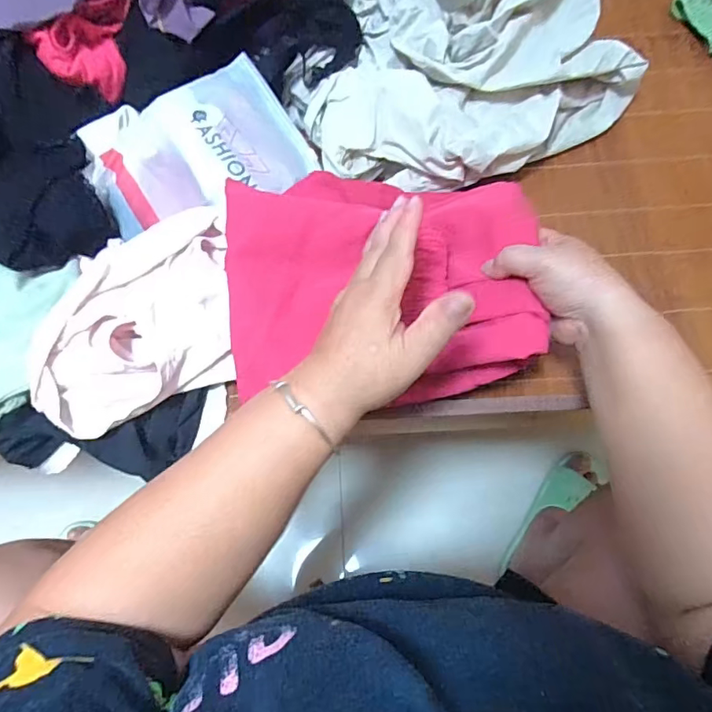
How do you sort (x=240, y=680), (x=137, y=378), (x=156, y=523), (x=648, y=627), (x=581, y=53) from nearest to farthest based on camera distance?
(x=240, y=680) < (x=156, y=523) < (x=648, y=627) < (x=137, y=378) < (x=581, y=53)

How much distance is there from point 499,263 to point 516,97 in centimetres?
23.6

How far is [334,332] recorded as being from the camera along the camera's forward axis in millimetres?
316

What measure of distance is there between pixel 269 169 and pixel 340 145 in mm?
75

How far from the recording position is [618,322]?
32.9 centimetres

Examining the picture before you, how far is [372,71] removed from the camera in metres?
0.498

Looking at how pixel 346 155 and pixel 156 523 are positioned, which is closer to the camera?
pixel 156 523

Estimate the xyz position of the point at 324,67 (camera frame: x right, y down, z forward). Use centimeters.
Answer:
(-3.4, -30.3, 52.7)

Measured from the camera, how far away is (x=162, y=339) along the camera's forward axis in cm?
40.6

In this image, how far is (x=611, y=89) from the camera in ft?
1.782

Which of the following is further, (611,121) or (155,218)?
(611,121)

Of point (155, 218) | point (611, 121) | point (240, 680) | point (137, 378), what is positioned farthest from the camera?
point (611, 121)

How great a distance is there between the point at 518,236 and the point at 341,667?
333 millimetres

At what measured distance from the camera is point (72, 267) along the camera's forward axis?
45.0 centimetres

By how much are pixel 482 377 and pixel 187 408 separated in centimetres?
24.9

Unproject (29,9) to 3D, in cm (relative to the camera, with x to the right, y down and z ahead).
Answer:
(-30.3, -32.1, 46.4)

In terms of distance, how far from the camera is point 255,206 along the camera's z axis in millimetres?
420

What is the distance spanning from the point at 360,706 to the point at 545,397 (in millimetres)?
287

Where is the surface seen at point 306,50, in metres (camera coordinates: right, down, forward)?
(-0.052, -0.324, 0.531)

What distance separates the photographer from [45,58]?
0.476 metres

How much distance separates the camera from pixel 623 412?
33.3 cm

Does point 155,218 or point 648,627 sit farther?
point 155,218

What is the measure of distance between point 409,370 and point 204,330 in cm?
20.9
